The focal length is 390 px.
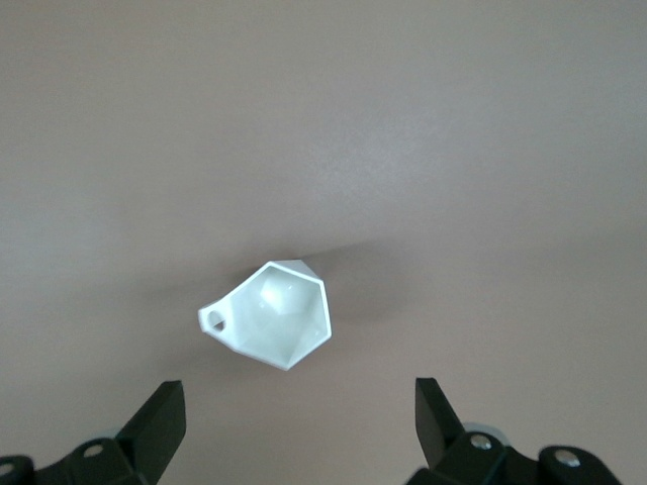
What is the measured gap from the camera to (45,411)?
411 millimetres

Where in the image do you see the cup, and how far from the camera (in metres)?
[274, 314], 0.382 metres

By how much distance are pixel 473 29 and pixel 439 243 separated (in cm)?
20.6

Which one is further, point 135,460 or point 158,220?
point 158,220

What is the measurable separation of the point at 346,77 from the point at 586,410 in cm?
42.3

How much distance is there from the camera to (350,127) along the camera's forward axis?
0.38 m

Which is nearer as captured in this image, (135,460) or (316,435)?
(135,460)

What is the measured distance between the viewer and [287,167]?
0.38 m

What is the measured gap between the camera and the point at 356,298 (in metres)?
0.40

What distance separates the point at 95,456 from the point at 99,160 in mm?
355

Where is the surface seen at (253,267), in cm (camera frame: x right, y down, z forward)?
(-7.3, 2.3, 39.5)

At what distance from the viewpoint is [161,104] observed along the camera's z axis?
37.8 cm

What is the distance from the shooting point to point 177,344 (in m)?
0.40

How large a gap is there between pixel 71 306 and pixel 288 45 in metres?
0.34

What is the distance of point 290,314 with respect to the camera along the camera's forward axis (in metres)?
0.39

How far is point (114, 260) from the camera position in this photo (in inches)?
15.51

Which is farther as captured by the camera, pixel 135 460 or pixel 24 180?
pixel 24 180

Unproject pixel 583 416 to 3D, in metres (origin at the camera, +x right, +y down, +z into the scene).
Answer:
(0.272, 0.182, 0.409)
